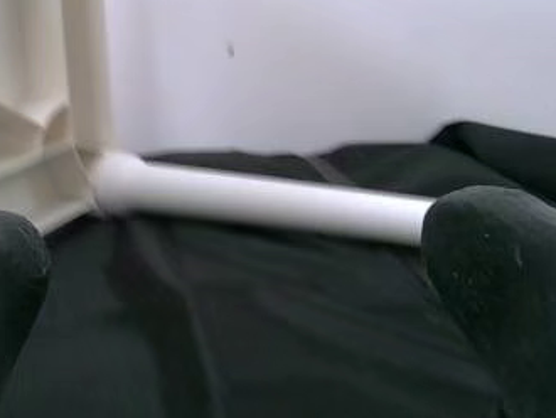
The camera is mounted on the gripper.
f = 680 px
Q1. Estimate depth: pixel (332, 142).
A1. roughly 62.7 centimeters

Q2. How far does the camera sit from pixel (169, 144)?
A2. roughly 60.0 centimeters

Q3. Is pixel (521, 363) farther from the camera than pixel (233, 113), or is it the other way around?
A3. pixel (233, 113)

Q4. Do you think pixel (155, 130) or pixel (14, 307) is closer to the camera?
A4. pixel (14, 307)

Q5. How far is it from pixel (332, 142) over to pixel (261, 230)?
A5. roughly 13.4 centimeters

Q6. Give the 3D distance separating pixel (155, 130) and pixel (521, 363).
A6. roughly 53.5 centimeters

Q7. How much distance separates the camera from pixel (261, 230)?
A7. roughly 53.7 centimeters

